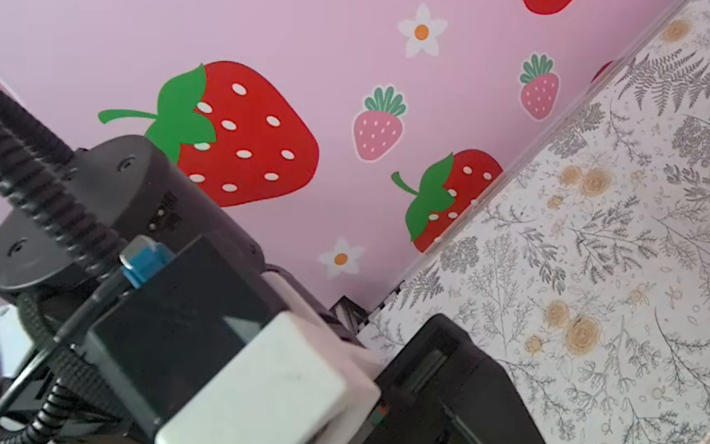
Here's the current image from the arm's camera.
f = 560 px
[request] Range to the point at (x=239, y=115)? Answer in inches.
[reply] 27.2 inches
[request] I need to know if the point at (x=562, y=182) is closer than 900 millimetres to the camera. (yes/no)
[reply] yes
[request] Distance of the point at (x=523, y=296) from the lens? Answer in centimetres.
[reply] 62.0 centimetres
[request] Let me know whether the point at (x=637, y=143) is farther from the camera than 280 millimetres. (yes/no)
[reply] yes
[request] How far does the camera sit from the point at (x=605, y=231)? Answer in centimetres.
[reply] 58.1 centimetres
